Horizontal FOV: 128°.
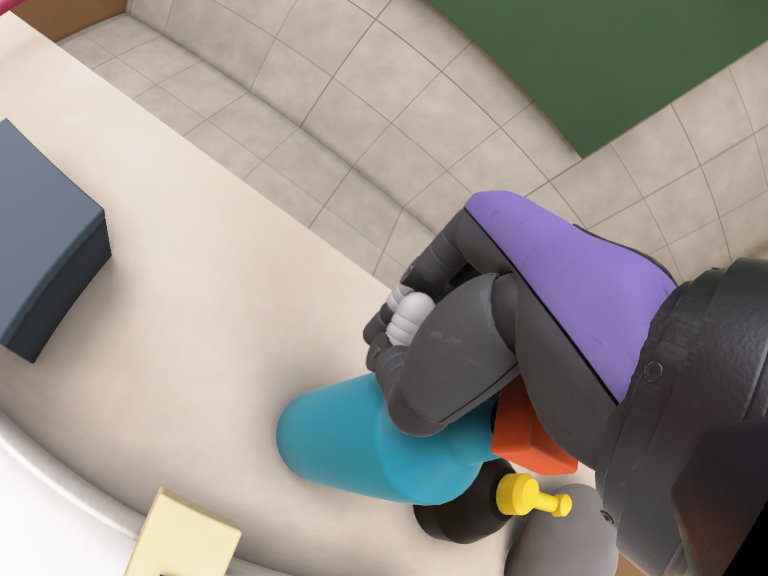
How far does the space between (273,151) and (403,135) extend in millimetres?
522

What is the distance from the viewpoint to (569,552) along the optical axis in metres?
0.296

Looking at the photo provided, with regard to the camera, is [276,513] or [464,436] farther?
[276,513]

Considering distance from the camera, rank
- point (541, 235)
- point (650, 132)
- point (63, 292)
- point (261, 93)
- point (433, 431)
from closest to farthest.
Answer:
point (541, 235) → point (433, 431) → point (63, 292) → point (650, 132) → point (261, 93)

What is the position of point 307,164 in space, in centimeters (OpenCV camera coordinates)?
(-31.3, -50.5, 132.7)

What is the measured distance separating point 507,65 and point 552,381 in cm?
116.1

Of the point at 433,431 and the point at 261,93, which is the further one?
the point at 261,93

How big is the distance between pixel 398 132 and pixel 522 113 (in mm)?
491

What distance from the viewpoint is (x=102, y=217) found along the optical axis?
6.06 inches

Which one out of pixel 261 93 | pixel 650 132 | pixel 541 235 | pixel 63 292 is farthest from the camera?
pixel 261 93

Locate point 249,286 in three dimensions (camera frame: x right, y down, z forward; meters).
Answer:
(-0.105, -0.001, 0.256)

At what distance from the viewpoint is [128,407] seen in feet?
0.559

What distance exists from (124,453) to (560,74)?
126.9cm

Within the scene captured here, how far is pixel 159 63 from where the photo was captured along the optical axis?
1047 millimetres

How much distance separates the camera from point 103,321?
0.178m

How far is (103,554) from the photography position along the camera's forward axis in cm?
11.5

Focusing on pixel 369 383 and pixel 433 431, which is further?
pixel 369 383

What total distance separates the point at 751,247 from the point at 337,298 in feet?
6.336

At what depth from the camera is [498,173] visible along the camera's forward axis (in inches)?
50.42

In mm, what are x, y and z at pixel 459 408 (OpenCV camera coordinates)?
(21, 34, 92)

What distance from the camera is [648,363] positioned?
0.136ft

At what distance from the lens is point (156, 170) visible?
237 millimetres

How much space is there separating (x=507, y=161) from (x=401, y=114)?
0.450 metres
